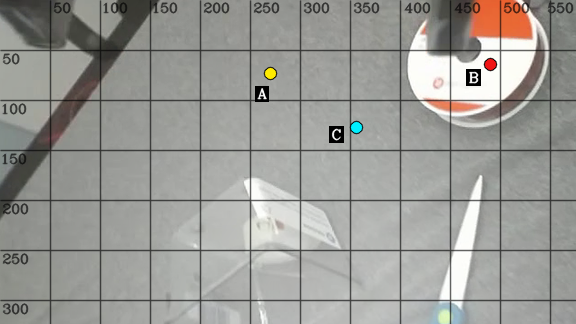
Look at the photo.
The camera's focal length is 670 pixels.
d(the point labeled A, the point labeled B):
231 mm
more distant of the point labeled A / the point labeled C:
the point labeled A
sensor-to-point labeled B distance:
439 mm
